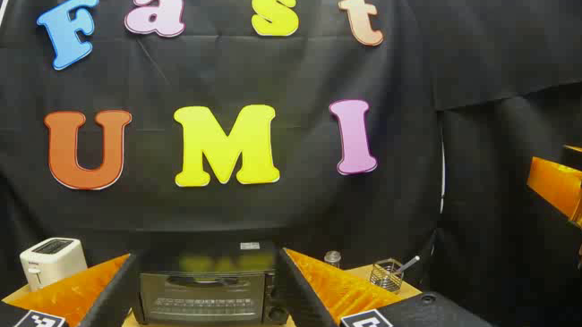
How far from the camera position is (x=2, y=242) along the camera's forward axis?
595 millimetres

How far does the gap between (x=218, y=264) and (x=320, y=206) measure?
0.492 m

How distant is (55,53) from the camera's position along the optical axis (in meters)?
0.701

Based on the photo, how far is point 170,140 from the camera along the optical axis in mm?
858

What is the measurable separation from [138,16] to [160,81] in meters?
0.324

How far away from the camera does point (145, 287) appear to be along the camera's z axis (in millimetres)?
501

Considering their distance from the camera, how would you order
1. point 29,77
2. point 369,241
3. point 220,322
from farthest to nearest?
1. point 369,241
2. point 29,77
3. point 220,322

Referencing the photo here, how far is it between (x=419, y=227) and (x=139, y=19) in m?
1.479

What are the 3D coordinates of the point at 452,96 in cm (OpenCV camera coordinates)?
(69.5, -27.9, 102.8)

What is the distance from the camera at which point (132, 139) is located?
81.7 cm

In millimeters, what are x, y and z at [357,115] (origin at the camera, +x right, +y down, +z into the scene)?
(255, -192, 1037)

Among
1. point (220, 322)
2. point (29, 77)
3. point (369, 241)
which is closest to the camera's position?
point (220, 322)

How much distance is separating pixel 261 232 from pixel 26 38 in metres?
1.227

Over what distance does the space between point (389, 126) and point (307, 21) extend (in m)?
0.570

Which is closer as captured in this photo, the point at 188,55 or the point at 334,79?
the point at 188,55

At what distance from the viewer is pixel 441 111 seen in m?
1.087

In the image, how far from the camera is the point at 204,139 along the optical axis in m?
0.894

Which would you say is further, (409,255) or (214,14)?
(409,255)

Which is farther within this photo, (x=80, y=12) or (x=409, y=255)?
(x=409, y=255)

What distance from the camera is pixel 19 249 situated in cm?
64.3

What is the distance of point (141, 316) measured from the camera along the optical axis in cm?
50.2

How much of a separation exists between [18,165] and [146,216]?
0.509 meters

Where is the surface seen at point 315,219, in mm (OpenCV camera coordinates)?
(94, 223, 997)
